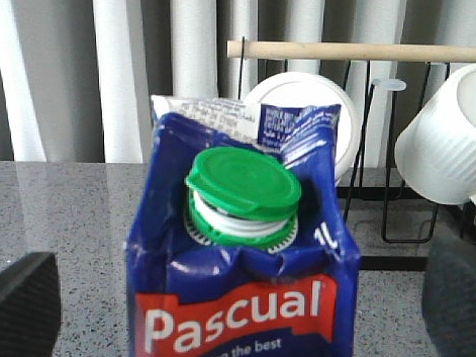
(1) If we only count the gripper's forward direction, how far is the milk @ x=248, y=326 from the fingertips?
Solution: 0.7 centimeters.
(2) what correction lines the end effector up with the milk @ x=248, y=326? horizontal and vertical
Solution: 0.1 centimeters to the left, 1.5 centimeters down.
